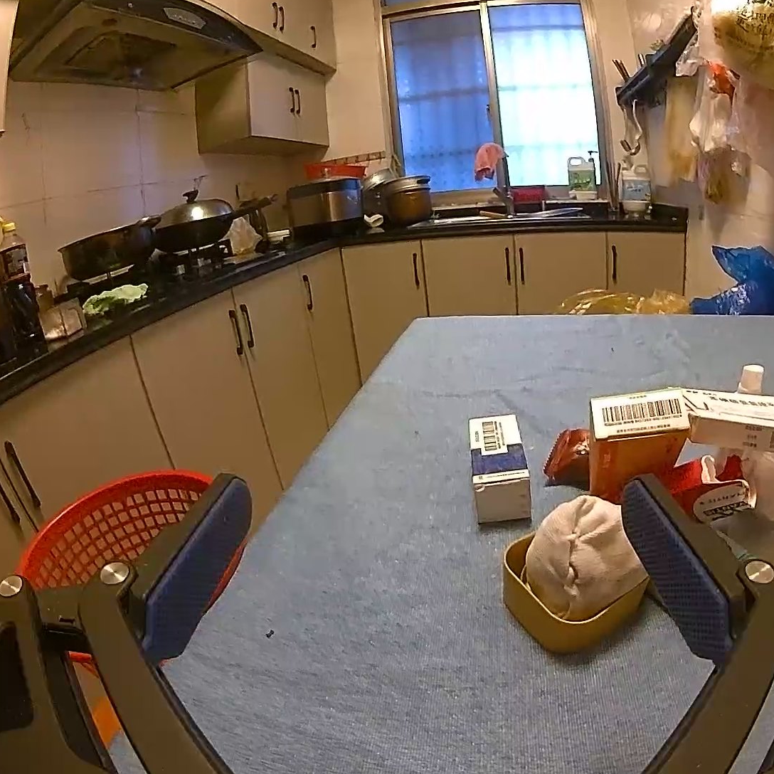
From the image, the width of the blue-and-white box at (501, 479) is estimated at three centimetres.
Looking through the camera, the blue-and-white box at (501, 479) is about twenty-five centimetres away.
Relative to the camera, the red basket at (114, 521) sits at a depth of twenty-nine centimetres.
